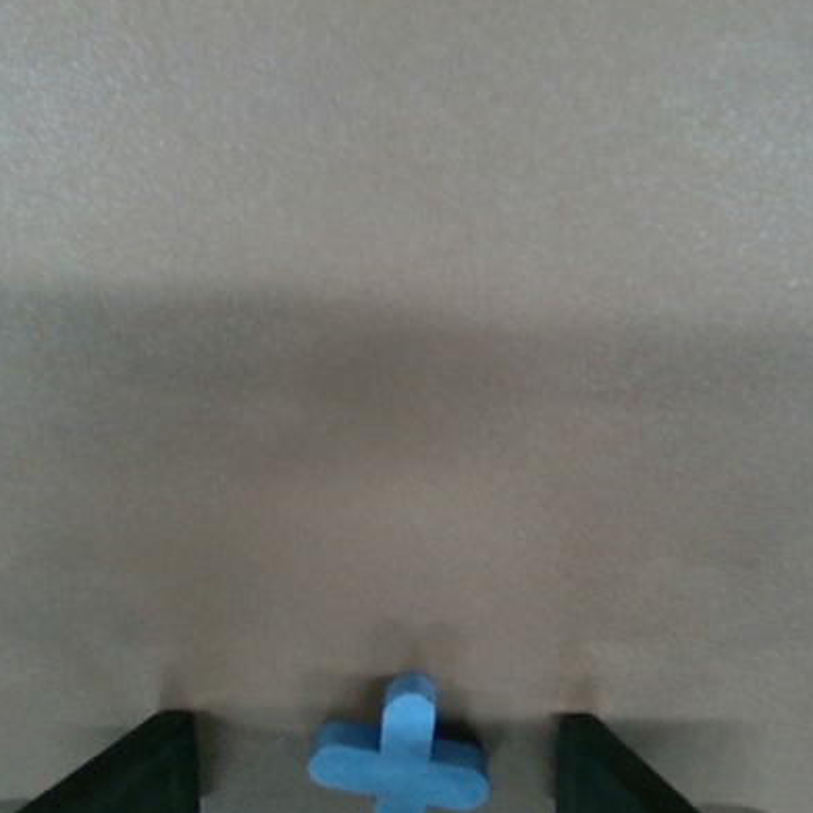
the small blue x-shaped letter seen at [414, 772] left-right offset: right 0.3 inches
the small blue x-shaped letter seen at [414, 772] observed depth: 5.3 inches
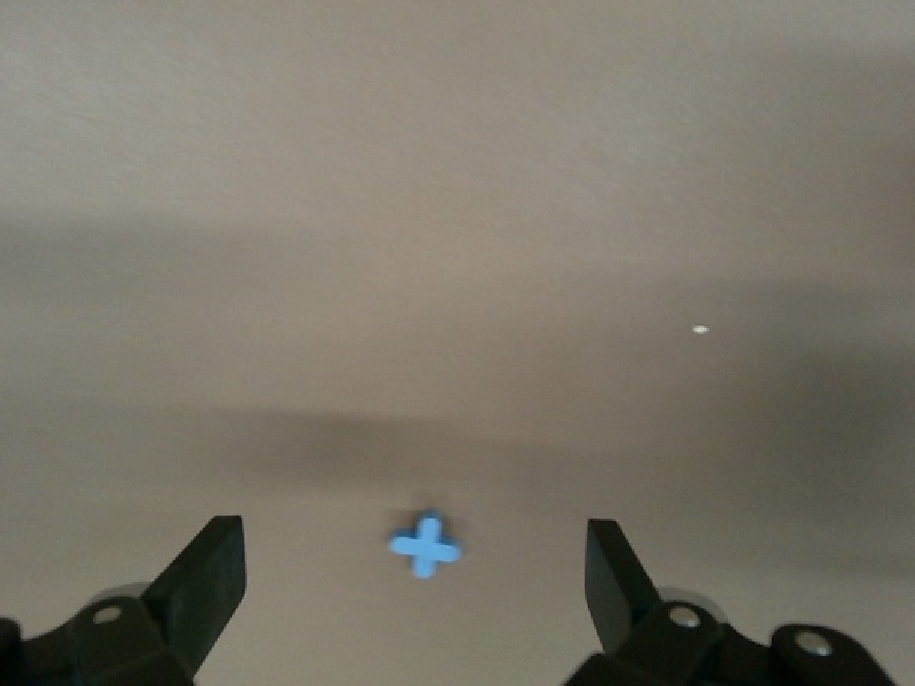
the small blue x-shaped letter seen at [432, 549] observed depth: 10.2 inches
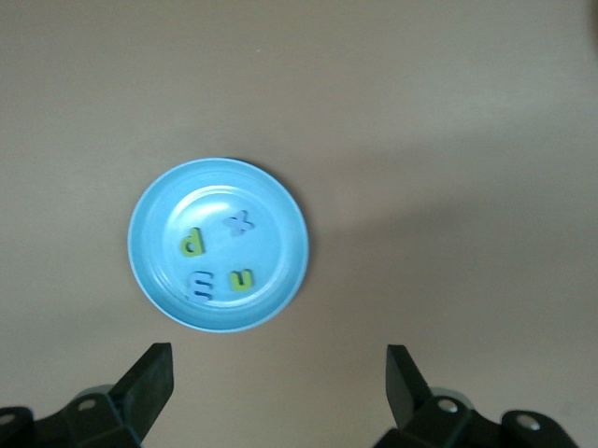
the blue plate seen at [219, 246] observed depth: 16.8 inches
